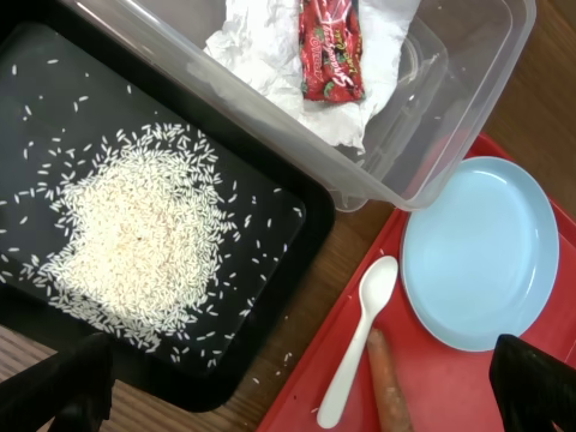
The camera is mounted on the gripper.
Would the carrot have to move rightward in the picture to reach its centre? No.
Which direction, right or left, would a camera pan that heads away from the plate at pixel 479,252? Left.
